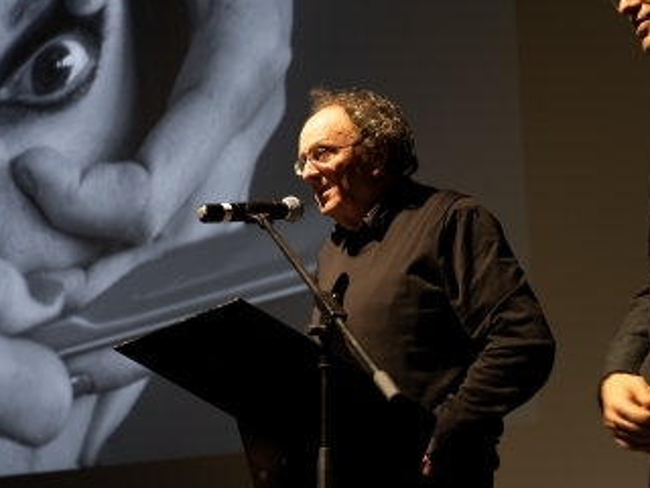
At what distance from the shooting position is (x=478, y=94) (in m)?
3.36

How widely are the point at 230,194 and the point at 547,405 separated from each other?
1089 mm

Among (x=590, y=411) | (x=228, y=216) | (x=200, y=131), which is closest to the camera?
(x=228, y=216)

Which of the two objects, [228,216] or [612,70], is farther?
[612,70]

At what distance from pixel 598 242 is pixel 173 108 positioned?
1.32m

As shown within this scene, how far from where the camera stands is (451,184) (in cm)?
333

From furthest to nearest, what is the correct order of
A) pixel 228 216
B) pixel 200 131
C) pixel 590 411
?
pixel 200 131 → pixel 590 411 → pixel 228 216

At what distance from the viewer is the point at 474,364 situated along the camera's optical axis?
2.13 m

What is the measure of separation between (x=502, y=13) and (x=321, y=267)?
1206 mm

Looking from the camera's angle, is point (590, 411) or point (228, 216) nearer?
point (228, 216)

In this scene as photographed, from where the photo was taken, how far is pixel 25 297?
390 centimetres

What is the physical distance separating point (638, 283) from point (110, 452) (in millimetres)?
1596

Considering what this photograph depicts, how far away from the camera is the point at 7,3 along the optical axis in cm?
419

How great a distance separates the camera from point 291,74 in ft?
11.9

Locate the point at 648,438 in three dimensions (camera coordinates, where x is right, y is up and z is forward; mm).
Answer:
(425, -256, 1685)

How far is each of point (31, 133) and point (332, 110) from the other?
1.81m

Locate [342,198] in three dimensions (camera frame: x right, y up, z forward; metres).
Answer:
(0.03, 0.09, 2.42)

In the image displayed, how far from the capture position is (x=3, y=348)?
389 cm

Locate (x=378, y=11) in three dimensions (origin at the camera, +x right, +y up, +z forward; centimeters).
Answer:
(15, 65, 355)

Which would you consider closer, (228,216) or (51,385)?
(228,216)

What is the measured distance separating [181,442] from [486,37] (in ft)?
4.64

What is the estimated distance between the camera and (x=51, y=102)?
3.99m

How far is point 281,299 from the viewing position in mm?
3440
